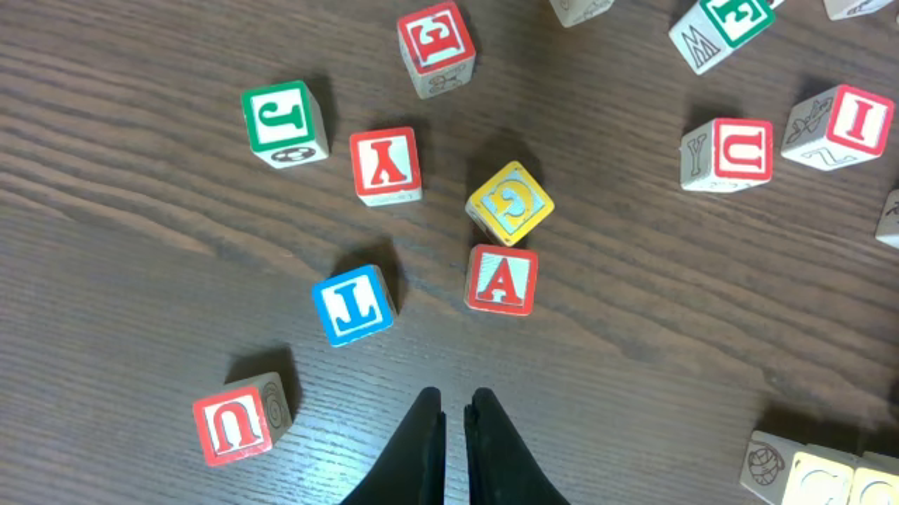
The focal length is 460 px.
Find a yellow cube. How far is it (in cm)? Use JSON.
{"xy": [510, 204], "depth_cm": 21.4}
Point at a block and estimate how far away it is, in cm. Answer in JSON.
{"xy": [438, 54], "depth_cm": 21.6}
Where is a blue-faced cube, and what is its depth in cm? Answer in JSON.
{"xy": [351, 296], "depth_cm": 20.9}
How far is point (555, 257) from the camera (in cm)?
24.4
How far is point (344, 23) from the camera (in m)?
0.246
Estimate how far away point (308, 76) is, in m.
0.243
